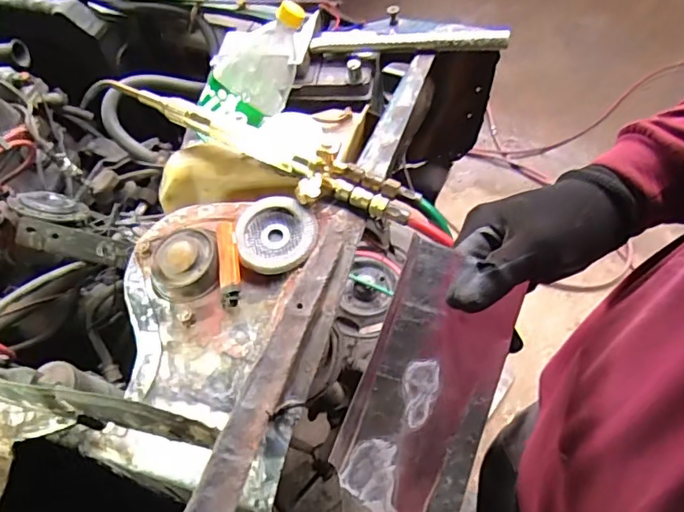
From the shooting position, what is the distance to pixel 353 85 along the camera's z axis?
0.702m

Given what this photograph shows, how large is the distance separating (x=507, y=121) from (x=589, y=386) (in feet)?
6.565

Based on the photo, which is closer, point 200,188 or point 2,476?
point 2,476

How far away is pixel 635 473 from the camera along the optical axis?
0.998ft

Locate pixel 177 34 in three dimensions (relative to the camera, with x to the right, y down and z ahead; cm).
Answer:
(-29.6, -39.9, 94.4)

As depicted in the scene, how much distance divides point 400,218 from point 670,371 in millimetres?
272

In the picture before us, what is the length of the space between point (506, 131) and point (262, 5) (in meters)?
1.547

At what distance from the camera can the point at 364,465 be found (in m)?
0.370

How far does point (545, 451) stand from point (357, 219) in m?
0.264

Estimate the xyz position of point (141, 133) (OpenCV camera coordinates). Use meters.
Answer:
(-0.338, -0.206, 0.884)

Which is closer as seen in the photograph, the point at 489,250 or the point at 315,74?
the point at 489,250

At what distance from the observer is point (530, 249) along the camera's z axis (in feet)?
1.182

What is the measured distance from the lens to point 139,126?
868mm

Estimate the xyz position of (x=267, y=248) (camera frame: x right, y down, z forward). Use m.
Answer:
(-0.072, -0.007, 0.512)

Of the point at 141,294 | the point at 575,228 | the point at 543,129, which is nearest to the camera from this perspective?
the point at 575,228

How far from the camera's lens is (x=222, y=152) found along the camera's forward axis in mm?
579

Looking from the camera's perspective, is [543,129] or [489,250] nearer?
[489,250]

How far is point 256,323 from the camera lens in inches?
19.27

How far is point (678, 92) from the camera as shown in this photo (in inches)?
90.18

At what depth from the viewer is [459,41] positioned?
2.210 ft

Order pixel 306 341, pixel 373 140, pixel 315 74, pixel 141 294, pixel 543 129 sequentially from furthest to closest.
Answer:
pixel 543 129, pixel 315 74, pixel 373 140, pixel 141 294, pixel 306 341

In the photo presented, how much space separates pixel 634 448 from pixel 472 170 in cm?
180.2

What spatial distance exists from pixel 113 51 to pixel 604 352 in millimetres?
963
